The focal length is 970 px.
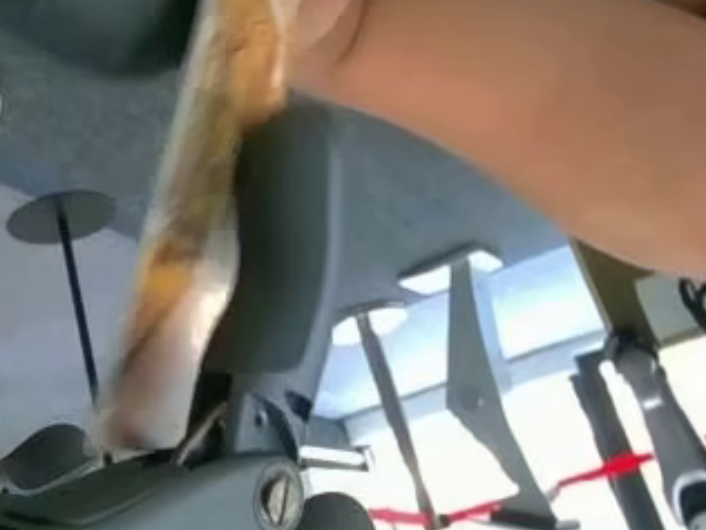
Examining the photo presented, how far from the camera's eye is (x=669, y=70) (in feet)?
1.602

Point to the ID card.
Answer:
(211, 110)

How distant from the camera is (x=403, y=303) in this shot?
371.6cm

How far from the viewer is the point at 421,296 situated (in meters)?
3.706

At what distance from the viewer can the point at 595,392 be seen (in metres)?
5.166

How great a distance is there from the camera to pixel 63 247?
226.5cm

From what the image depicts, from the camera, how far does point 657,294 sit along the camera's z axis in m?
2.191
